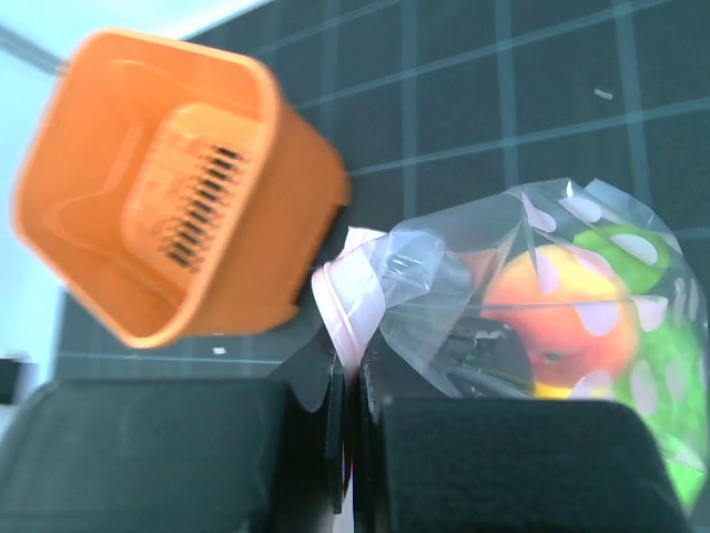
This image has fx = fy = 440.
Q1. What's the camera's distance to the surface at (479, 124) in metres? Reply in plain English.
A1. Depth: 0.441 m.

Q2. what's the gap in depth from the surface at (571, 161) to the surface at (154, 183)
I need it in metres. Reply in plain English.
A2. by 0.245 m

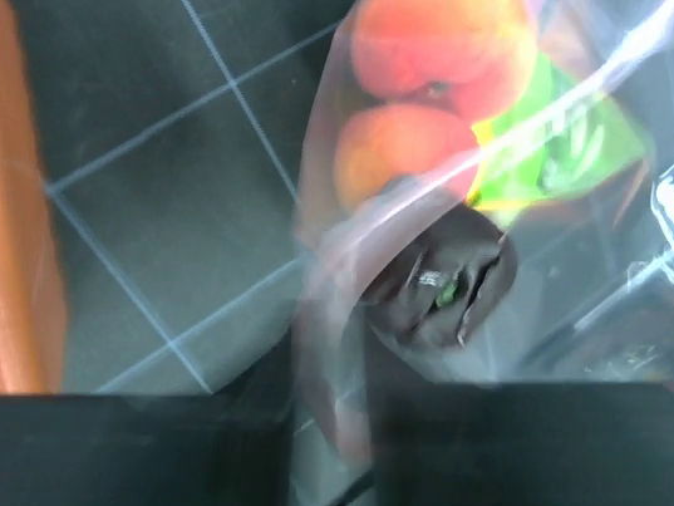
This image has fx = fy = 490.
Q3. What's the camera's distance to the surface at (113, 158) in metres? Reply in plain English.
A3. Depth: 0.257 m.

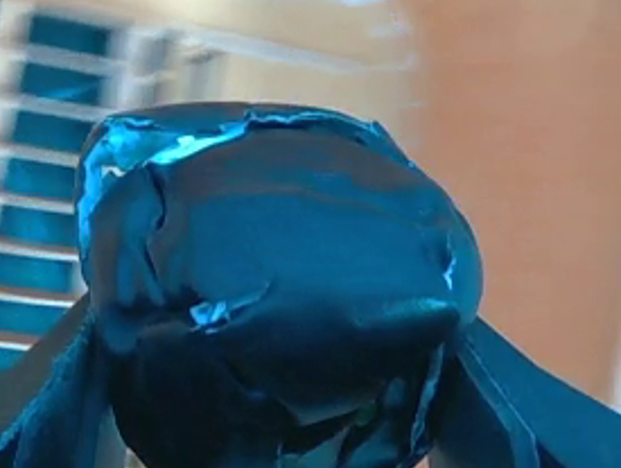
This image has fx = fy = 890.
Q4. What's the camera's distance to the surface at (143, 184) in metres? Reply in plain English.
A4. Depth: 0.112 m.

